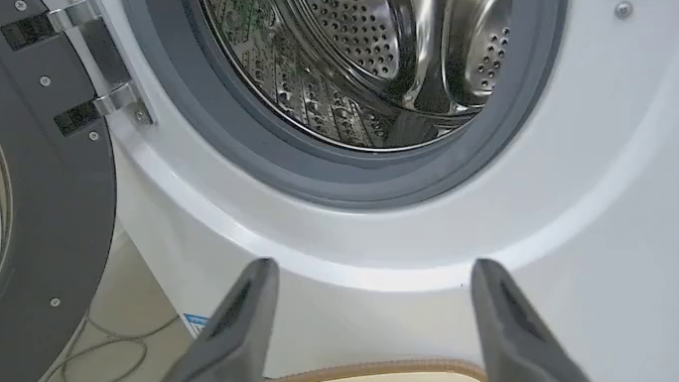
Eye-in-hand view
Query: Between pixel <603, 319> and pixel <9, 306>, what's the distance, in cm? Roughly is fine.
Result: 48
Query: Quick check: how far is pixel <553, 357> from pixel <107, 191>, in cm? Roughly is fine.
Result: 46
Query: does pixel <9, 306> sit closer to the lens than pixel <553, 357> does
Reply YES or NO.
Result: NO.
Query: Which object lies further away from the lens, pixel <603, 319> or pixel <107, 191>?
Result: pixel <107, 191>
Query: What's the distance to pixel <193, 123> from the camera position, in cm? Roughly is fine.
Result: 47
Query: Does the gap between the lens and pixel <417, 191> exceed 17 cm? Reply YES or NO.
Result: YES.
